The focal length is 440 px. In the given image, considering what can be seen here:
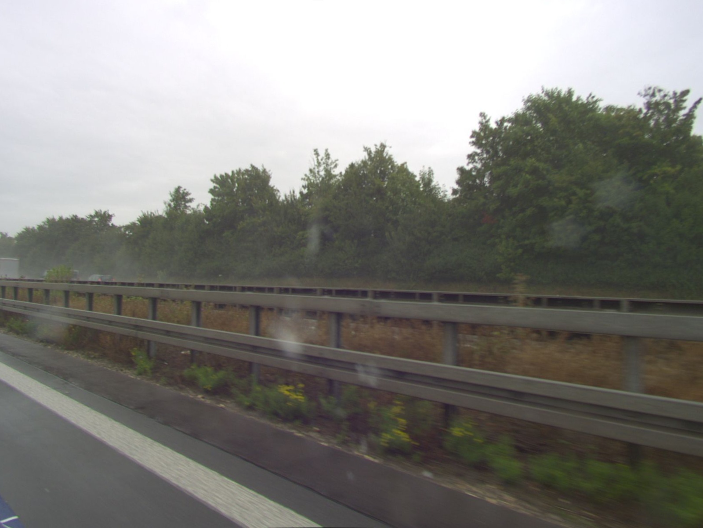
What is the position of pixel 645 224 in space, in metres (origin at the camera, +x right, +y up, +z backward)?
(15.26, 1.99, -24.00)

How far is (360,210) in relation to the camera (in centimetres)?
3372

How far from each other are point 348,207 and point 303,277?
734cm

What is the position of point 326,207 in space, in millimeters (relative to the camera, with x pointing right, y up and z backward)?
(-2231, 4781, -38404)

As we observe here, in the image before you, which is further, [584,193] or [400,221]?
[400,221]

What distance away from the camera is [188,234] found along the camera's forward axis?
4926cm

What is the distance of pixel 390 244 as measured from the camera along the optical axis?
3203 centimetres

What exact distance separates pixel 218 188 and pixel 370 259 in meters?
24.6

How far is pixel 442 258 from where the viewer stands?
30.2m

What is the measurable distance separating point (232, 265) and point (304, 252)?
952 cm

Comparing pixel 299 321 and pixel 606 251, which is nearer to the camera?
pixel 299 321

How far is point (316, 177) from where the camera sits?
39.0 meters

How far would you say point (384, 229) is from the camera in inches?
1326

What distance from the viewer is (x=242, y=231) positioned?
150 feet

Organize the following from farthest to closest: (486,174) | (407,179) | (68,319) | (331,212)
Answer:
(331,212)
(407,179)
(486,174)
(68,319)

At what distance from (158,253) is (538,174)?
4519 cm

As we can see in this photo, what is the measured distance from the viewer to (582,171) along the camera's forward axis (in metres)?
25.9

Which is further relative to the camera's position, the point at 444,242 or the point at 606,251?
the point at 444,242

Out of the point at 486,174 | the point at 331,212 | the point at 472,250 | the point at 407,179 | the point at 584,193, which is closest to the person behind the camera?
the point at 584,193

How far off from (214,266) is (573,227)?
113 feet

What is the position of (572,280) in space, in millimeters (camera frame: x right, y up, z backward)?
(12644, -883, -26148)

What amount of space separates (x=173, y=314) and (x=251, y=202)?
37.1m

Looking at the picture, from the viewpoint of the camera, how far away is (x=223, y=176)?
50.5 metres
